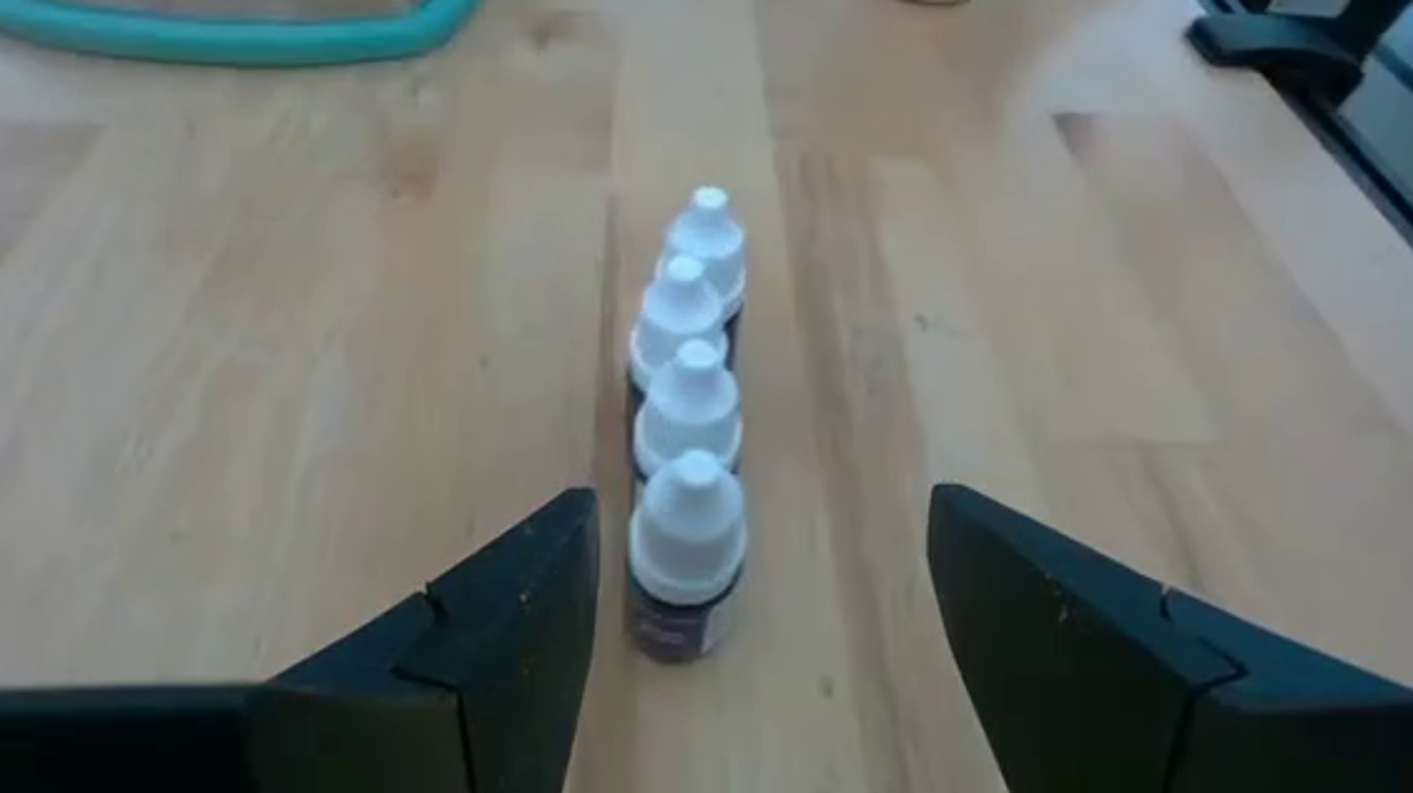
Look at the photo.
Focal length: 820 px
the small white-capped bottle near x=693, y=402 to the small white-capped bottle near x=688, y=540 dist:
0.02 metres
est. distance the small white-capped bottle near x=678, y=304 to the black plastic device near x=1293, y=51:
0.29 metres
